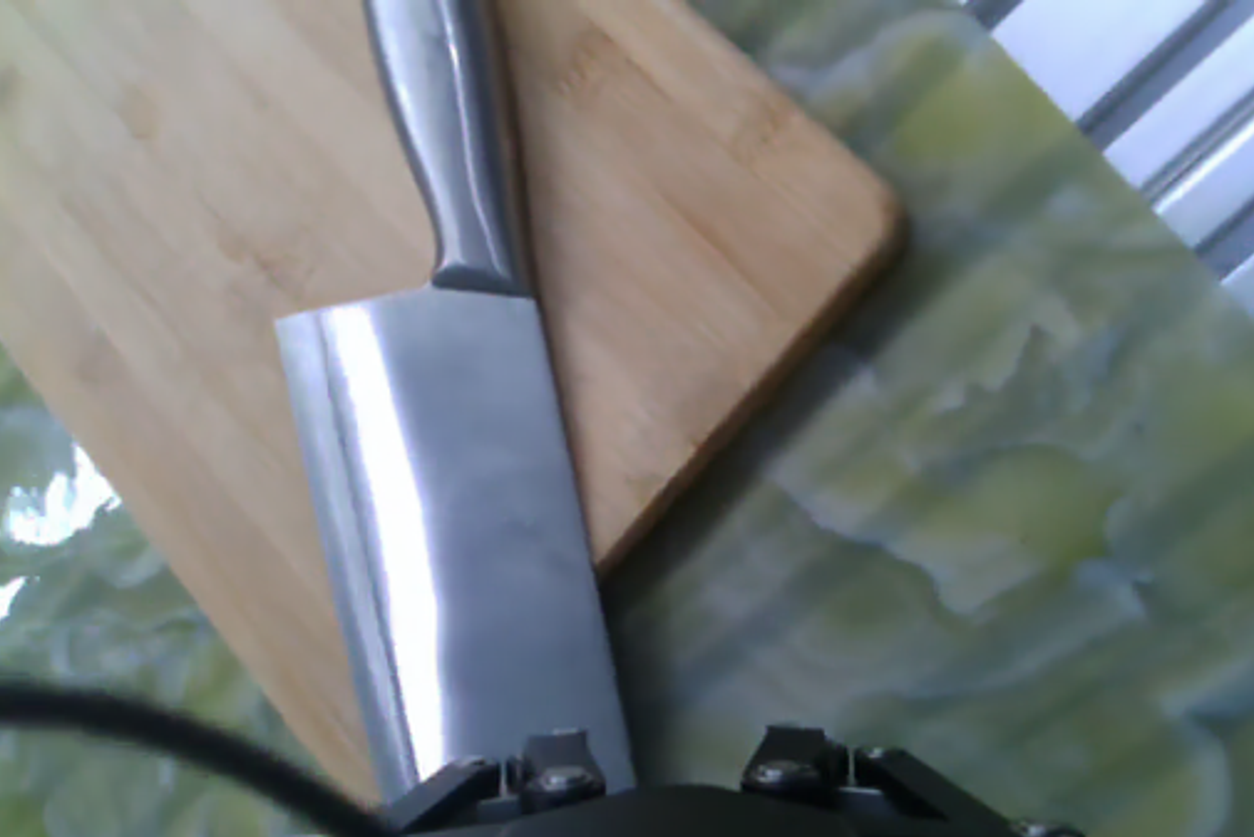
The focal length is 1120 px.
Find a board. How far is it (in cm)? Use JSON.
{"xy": [152, 190], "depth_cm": 35.6}
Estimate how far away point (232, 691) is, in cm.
37.8
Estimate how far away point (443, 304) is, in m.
0.300
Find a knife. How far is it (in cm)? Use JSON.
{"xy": [423, 393], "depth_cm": 30.5}
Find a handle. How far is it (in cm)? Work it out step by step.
Position in the image: (433, 65)
Edge pixels: (409, 154), (511, 136)
Size in pixels = √((511 − 409)² + (154 − 136)²) = 104 px
Actual size ≈ 2.7 cm
Distance = focal length × actual size / size in pixels = 1120 × 2.7 / 104 = 29.1 cm
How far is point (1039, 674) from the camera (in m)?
0.272
